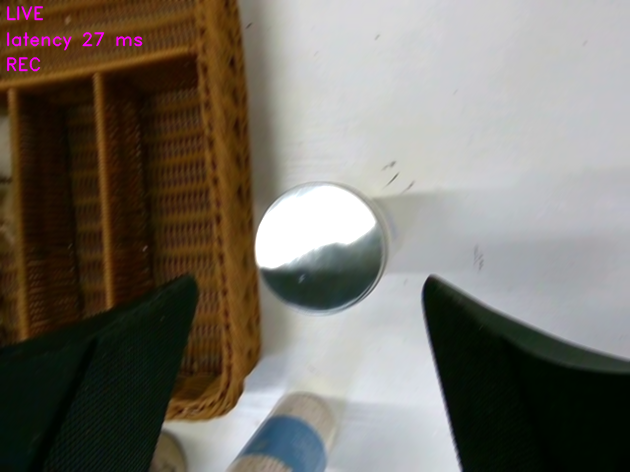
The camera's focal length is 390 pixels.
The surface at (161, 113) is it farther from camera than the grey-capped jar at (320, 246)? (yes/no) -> yes
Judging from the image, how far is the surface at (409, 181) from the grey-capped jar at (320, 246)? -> 159 mm
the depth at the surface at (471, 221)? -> 292 mm
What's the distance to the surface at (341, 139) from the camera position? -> 313 mm
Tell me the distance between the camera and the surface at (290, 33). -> 320 mm
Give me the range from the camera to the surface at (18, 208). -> 312 mm
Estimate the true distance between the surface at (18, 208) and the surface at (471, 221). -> 362 mm
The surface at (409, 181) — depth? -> 301 mm
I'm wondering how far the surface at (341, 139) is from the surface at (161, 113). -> 163 mm
